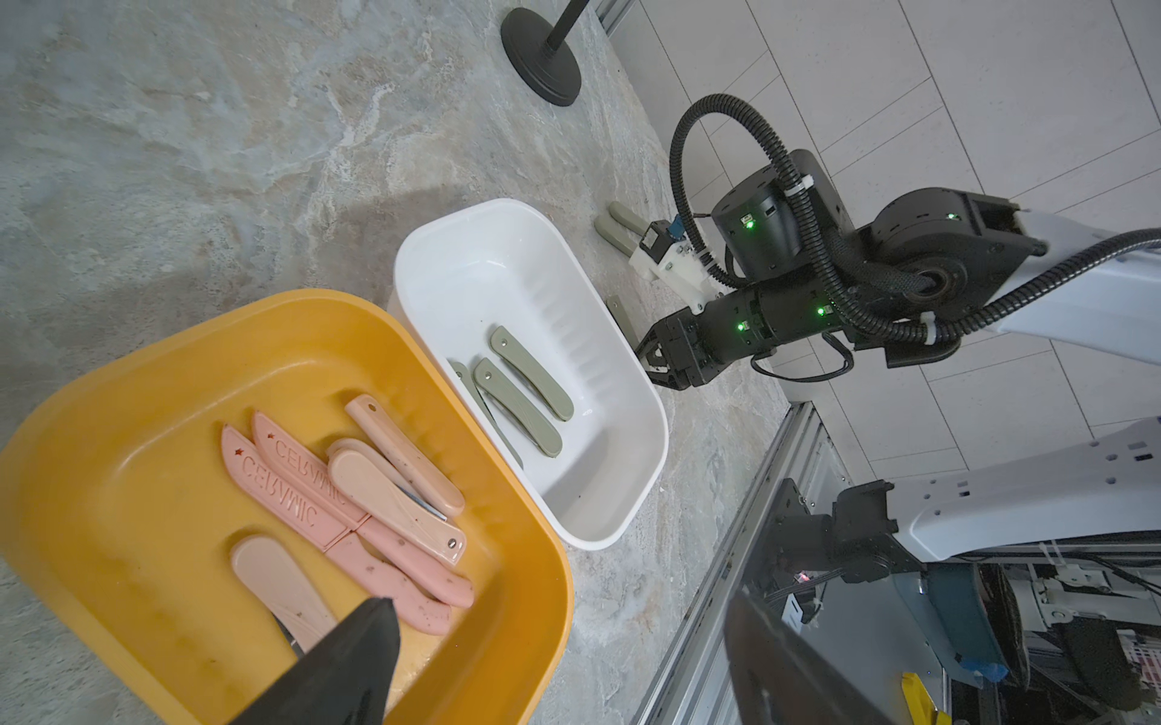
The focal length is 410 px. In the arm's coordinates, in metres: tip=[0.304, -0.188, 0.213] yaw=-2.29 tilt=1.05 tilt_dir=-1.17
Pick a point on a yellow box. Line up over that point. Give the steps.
Yellow box: at (127, 515)
Where the gripper would land: (369, 587)
Offset right in the image ≈ -0.110 m
Offset up in the image ≈ 0.031 m
Image right, in the arm's axes = (cos(yaw), sin(yaw)) = (cos(-2.29), sin(-2.29)) = (-0.659, -0.752)
Image up, in the arm's axes = (-sin(yaw), cos(yaw)) = (0.752, -0.659)
Move = offset right × image right + offset up × image up = -0.110 × (-0.659, -0.752) + 0.031 × (0.752, -0.659) = (0.096, 0.062) m
Goal = tip + move = (0.304, -0.188) + (0.096, 0.062) = (0.400, -0.126) m
Length of the move = √(0.096² + 0.062²) = 0.114 m
Lined up to begin with (within 0.02 m)? 0.114 ≥ 0.02, so no
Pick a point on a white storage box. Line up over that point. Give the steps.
White storage box: at (485, 267)
Where the gripper would land: (369, 587)
Offset right in the image ≈ 0.053 m
Offset up in the image ≈ 0.235 m
Image right, in the arm's axes = (cos(yaw), sin(yaw)) = (cos(-2.29), sin(-2.29)) = (-0.659, -0.752)
Image up, in the arm's axes = (-sin(yaw), cos(yaw)) = (0.752, -0.659)
Move = offset right × image right + offset up × image up = 0.053 × (-0.659, -0.752) + 0.235 × (0.752, -0.659) = (0.142, -0.195) m
Goal = tip + move = (0.304, -0.188) + (0.142, -0.195) = (0.446, -0.383) m
Length of the move = √(0.142² + (-0.195)²) = 0.241 m
Lined up to begin with (within 0.02 m)? 0.241 ≥ 0.02, so no
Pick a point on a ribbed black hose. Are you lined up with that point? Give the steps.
Ribbed black hose: at (877, 325)
Where the gripper would land: (369, 587)
Offset right in the image ≈ 0.238 m
Offset up in the image ≈ 0.143 m
Image right, in the arm's axes = (cos(yaw), sin(yaw)) = (cos(-2.29), sin(-2.29)) = (-0.659, -0.752)
Image up, in the arm's axes = (-sin(yaw), cos(yaw)) = (0.752, -0.659)
Move = offset right × image right + offset up × image up = 0.238 × (-0.659, -0.752) + 0.143 × (0.752, -0.659) = (-0.049, -0.273) m
Goal = tip + move = (0.304, -0.188) + (-0.049, -0.273) = (0.255, -0.461) m
Length of the move = √((-0.049)² + (-0.273)²) = 0.277 m
Lined up (within 0.02 m)? 0.277 ≥ 0.02, so no
